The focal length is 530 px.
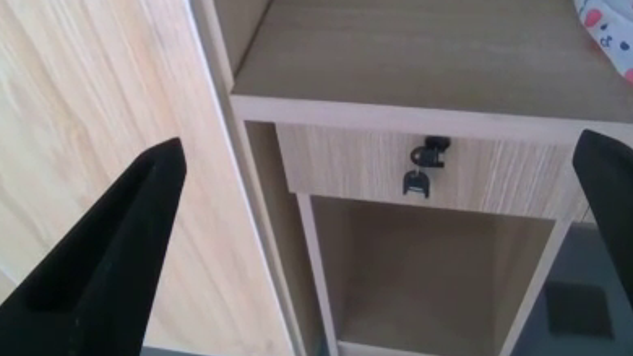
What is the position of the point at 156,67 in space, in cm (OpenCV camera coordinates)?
(-13.1, -9.1, 44.4)

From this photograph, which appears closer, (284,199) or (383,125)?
(383,125)

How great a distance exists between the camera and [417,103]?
0.431m

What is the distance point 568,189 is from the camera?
0.482 m

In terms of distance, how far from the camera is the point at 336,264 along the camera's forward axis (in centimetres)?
79.9

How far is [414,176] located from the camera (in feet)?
1.592

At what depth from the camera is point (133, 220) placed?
104 millimetres

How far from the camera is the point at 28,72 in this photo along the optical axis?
0.477 meters

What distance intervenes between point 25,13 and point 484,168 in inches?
16.04

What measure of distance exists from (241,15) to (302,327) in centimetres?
53.3

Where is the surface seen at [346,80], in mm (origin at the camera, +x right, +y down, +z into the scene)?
(27, -83, 454)

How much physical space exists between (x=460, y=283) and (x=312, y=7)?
62.3cm

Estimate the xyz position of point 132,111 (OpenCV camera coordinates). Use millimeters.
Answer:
(-167, -61, 490)

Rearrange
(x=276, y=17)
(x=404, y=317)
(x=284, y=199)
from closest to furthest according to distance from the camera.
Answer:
(x=276, y=17) < (x=284, y=199) < (x=404, y=317)

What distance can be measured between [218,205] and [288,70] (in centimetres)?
18.9

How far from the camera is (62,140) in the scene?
1.789 feet

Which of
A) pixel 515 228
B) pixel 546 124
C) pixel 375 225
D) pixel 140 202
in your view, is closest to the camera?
pixel 140 202

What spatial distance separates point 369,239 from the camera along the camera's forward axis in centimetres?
101.7

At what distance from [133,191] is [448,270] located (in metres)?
0.920

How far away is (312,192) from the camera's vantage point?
555mm

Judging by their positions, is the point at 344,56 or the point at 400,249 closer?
the point at 344,56

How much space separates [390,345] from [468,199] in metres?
0.468

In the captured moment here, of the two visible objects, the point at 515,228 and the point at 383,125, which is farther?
the point at 515,228
